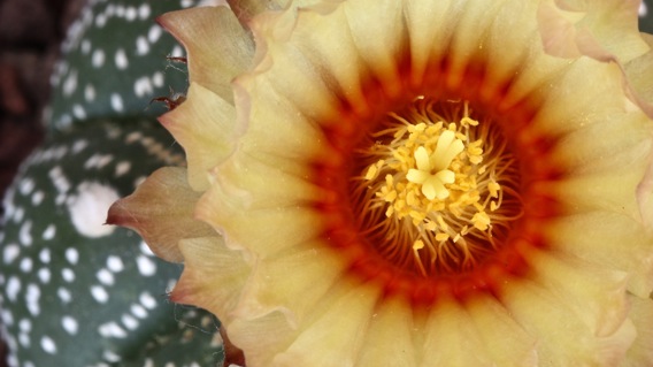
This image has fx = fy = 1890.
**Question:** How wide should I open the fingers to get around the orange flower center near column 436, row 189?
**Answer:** 2.0 cm.

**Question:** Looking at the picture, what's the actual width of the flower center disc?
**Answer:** 1.4 cm.

